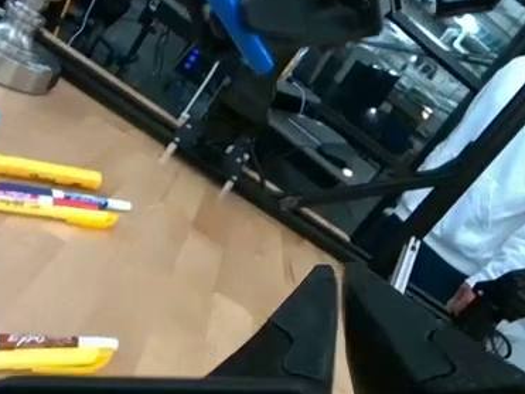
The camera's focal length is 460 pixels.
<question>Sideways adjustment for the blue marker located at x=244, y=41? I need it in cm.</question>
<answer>My estimate is 2.7cm left.</answer>
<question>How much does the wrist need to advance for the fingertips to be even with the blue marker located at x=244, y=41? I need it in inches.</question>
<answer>The blue marker located at x=244, y=41: 4.8in.</answer>
